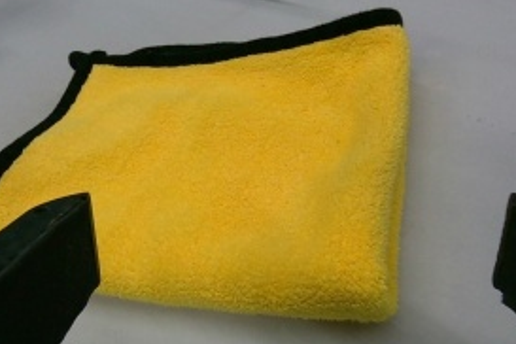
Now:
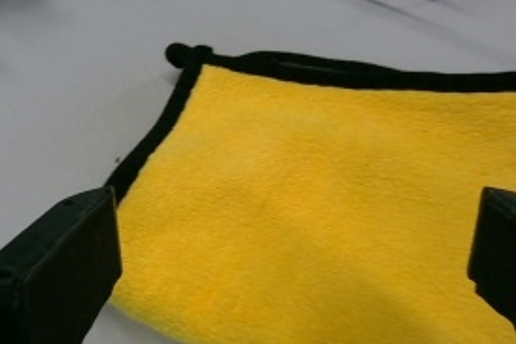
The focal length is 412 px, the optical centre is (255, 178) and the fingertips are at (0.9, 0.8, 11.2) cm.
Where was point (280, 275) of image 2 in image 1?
[129, 213]
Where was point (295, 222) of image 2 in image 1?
[149, 172]
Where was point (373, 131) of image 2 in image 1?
[219, 93]
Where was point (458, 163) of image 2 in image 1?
[284, 106]
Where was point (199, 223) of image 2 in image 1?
[70, 185]
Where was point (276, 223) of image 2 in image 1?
[134, 176]
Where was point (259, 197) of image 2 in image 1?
[122, 158]
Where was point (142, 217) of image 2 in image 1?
[22, 185]
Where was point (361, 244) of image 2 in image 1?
[196, 180]
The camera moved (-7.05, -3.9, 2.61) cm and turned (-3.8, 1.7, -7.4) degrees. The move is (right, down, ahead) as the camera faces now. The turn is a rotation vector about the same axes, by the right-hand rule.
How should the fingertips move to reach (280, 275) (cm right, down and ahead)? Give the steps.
Match in image 1: (129, 213)
Lens distortion: small
With the camera's turn undone = (129, 213) rotated by (3.8, -1.7, 7.4) degrees = (114, 168)
Disparity in x = 114 - 280 = -166 px
Pixels from centre = 114 - 255 = -141 px
Depth = (focal length * move right - pixels from centre * move ahead) / disparity = (412 * (-7.05) - (-141) * 2.61) / (-166) = (-2904.6 - (-368.01)) / (-166) = -2536.59 / (-166) = 15.3 cm
Right of the camera = (x - centre x) * depth / focal length = (280 - 255) * 15.3 / 412 = 0.9 cm
Down from the camera = (y - centre y) * depth / focal length = (275 - 178) * 15.3 / 412 = 3.6 cm
Offset = (right, down, depth) - fingertips = (0.9, 3.6, 15.3) - (0.9, 0.8, 11.2) = (0.0, 2.8, 4.1) cm
Would closing now pinch that exact spot? no
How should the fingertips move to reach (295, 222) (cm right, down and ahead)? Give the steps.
Match in image 1: (149, 172)
Lens distortion: small
With the camera's turn undone = (149, 172) rotated by (3.8, -1.7, 7.4) degrees = (139, 130)
Disparity in x = 139 - 295 = -156 px
Pixels from centre = 139 - 255 = -116 px
Depth = (focal length * move right - pixels from centre * move ahead) / disparity = (412 * (-7.05) - (-116) * 2.61) / (-156) = (-2904.6 - (-302.76)) / (-156) = -2601.84 / (-156) = 16.7 cm
Right of the camera = (x - centre x) * depth / focal length = (295 - 255) * 16.7 / 412 = 1.6 cm
Down from the camera = (y - centre y) * depth / focal length = (222 - 178) * 16.7 / 412 = 1.8 cm
Offset = (right, down, depth) - fingertips = (1.6, 1.8, 16.7) - (0.9, 0.8, 11.2) = (0.7, 1.0, 5.5) cm
Would closing now pinch that exact spot? no
